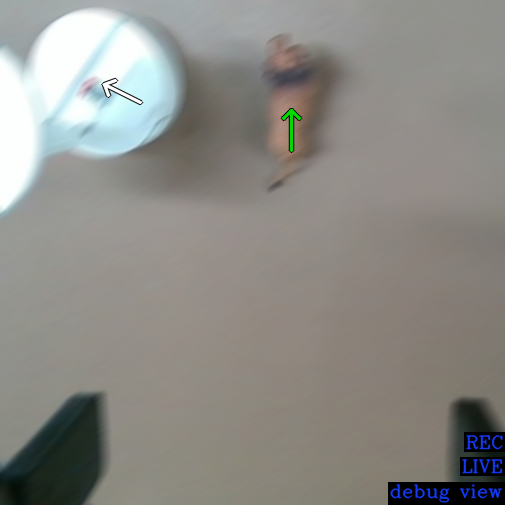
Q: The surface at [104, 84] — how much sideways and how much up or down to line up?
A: Aligning the claw with the surface at [104, 84] in the gripper's frame takes 162 millimeters left and 135 millimeters up.
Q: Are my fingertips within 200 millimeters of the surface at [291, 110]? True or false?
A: false
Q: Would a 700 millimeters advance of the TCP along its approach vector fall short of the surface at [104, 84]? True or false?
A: false
